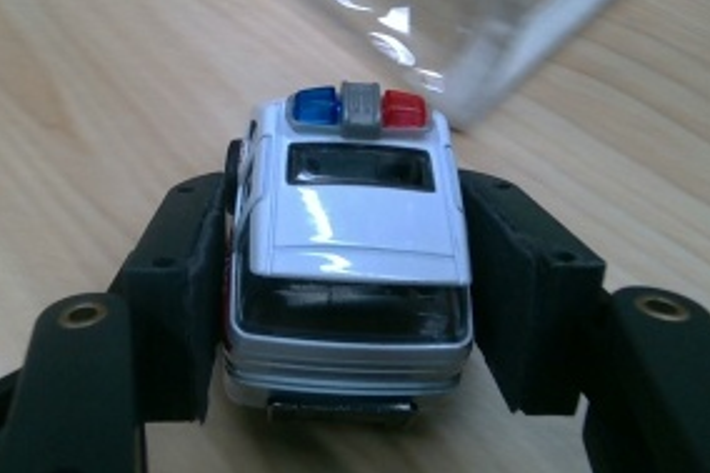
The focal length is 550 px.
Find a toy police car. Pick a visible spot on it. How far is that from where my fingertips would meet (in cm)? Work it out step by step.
Where the fingertips would meet: at (337, 206), depth: about 11.2 cm
Toy police car: at (348, 279), depth: about 7.3 cm
Ahead = object depth - fingertip depth = 7.3 - 11.2 = -3.9 cm
Right of the fingertips: about -0.2 cm
Down from the fingertips: about 0.7 cm
Total distance = sqrt(ahead^2 + right^2 + down^2) = sqrt((-3.9)^2 + (-0.2)^2 + 0.7^2) = 4.0 cm
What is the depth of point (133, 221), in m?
0.121
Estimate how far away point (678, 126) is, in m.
0.139
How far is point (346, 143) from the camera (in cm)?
8.6
